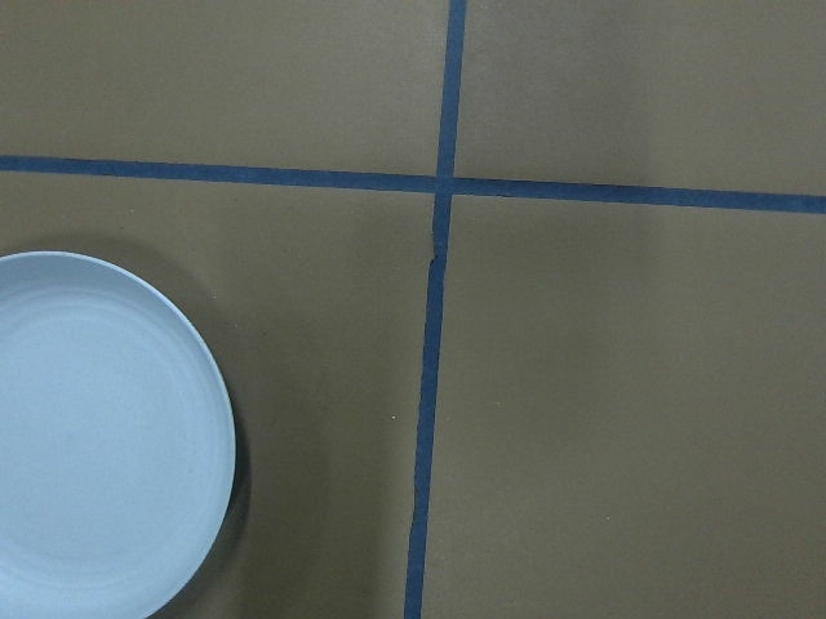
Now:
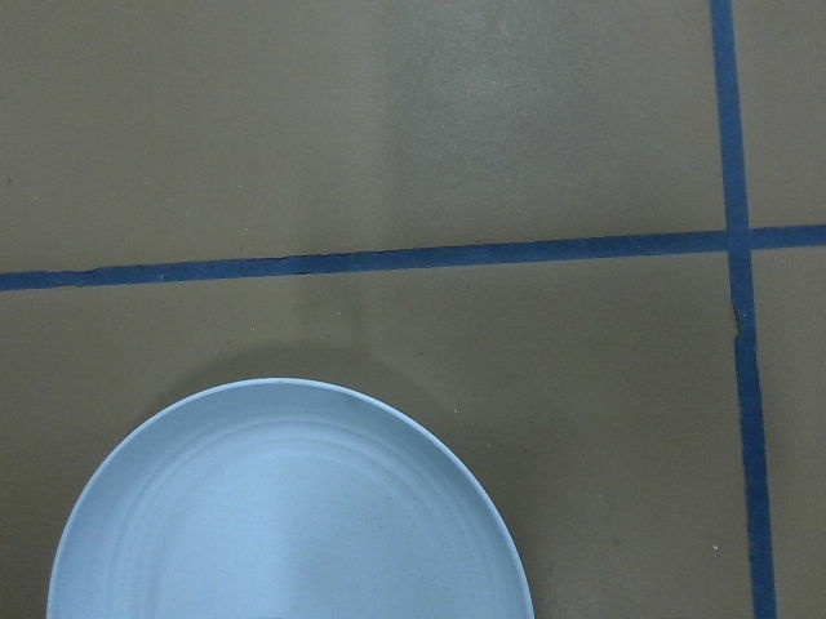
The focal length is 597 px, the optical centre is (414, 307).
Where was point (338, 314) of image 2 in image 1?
[132, 210]
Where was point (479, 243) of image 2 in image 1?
[248, 165]
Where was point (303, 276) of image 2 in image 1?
[107, 177]
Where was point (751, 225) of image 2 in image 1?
[455, 174]
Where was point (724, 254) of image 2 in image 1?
[432, 195]
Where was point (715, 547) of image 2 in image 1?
[395, 418]
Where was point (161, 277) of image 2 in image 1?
out of view
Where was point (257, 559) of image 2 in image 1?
[47, 397]
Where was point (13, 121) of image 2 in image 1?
out of view
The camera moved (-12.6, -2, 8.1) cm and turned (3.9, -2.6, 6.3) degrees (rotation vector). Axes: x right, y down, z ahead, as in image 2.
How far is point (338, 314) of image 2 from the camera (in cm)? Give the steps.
Match in image 1: (132, 210)
Lens distortion: small
With the camera's turn undone = (132, 210) rotated by (-3.9, 2.6, -6.3) degrees = (160, 282)
Disparity in x = 160 - 338 = -178 px
Pixels from centre = 160 - 414 = -254 px
Depth = (focal length * move right - pixels from centre * move ahead) / disparity = (597 * (-12.6) - (-254) * 8.1) / (-178) = (-7522.2 - (-2057.4)) / (-178) = -5464.8 / (-178) = 30.7 cm
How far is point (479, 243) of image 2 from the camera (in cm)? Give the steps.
Match in image 1: (248, 165)
Lens distortion: small
With the camera's turn undone = (248, 165) rotated by (-3.9, 2.6, -6.3) degrees = (267, 226)
Disparity in x = 267 - 479 = -212 px
Pixels from centre = 267 - 414 = -147 px
Depth = (focal length * move right - pixels from centre * move ahead) / disparity = (597 * (-12.6) - (-147) * 8.1) / (-212) = (-7522.2 - (-1190.7)) / (-212) = -6331.5 / (-212) = 29.9 cm
